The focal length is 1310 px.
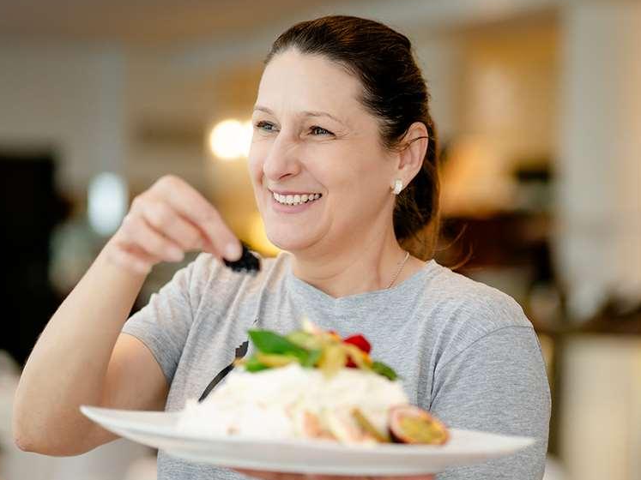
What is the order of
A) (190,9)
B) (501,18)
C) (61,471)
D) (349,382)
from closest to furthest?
1. (349,382)
2. (61,471)
3. (501,18)
4. (190,9)

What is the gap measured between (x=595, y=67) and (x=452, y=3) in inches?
51.9

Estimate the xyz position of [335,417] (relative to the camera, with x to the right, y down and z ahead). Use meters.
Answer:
(0.01, 0.15, 1.11)

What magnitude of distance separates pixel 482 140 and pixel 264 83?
9.38 metres

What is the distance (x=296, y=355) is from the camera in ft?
3.84

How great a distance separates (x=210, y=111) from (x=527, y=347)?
42.3 feet

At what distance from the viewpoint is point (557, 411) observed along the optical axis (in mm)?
8262

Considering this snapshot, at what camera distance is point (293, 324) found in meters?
1.49

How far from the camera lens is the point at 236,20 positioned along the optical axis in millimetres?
11077

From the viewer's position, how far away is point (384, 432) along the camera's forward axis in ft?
3.70

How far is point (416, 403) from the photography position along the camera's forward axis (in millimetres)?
1377

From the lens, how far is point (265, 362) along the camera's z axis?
1177 mm

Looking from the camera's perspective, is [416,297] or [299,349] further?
[416,297]

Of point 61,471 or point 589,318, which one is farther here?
point 589,318

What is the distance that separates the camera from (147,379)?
1.48m

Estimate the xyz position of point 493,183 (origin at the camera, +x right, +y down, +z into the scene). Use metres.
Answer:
(1.16, -0.38, 8.77)

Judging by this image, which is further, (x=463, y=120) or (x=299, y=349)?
(x=463, y=120)

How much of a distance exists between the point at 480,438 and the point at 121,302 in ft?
1.24

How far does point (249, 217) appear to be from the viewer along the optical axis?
45.0 ft

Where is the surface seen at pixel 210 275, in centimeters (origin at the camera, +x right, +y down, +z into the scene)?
(-13, 4, 155)

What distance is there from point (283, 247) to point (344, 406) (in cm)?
32

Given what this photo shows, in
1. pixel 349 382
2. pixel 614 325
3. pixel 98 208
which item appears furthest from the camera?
pixel 98 208

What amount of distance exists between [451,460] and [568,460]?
7279mm
